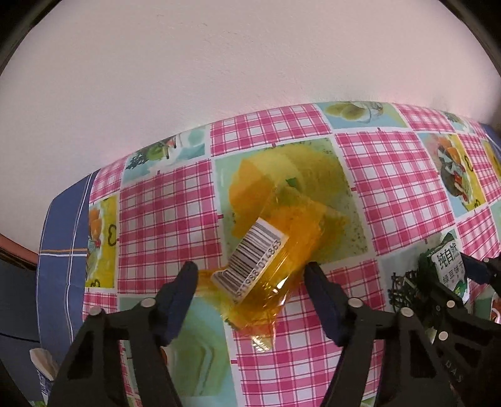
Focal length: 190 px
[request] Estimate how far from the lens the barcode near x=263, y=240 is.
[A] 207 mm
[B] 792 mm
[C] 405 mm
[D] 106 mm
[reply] D
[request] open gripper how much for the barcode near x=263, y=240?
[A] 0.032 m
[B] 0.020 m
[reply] B
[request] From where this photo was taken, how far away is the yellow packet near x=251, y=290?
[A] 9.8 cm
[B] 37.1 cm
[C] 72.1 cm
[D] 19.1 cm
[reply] A
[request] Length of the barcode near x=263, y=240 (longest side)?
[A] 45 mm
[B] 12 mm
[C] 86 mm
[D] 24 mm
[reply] A
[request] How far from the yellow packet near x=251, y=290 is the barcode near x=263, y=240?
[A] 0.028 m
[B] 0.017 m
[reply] A
